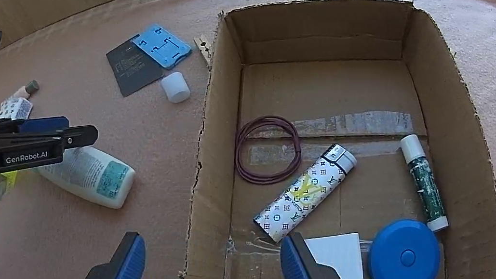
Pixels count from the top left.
**If y coordinates were measured upward from the bottom edge of the photo, which of the blue lid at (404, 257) or the patterned lighter would have the smaller y? Answer in JSON.**
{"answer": "the blue lid"}

**To slide the green-and-white tube toward the centre of the photo, which side of it should I push, left or right? Answer in JSON.**
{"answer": "right"}

**Which direction, left or right, in the image should the green-and-white tube be carried to place it onto the patterned lighter? Answer in JSON.**
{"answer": "left"}

**Would tapping the blue lid from the left move it closer to the middle of the image? Answer in JSON.**
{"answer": "no"}

**In a 1x2 grid whose cells are indexed by increasing x, which cell contains the patterned lighter, column 0 or column 1? Answer in JSON.**
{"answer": "column 1"}

**Suppose the planner mirrors the frame horizontally. Which side, left or right, holds the blue lid? Answer in JSON.**
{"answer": "left"}

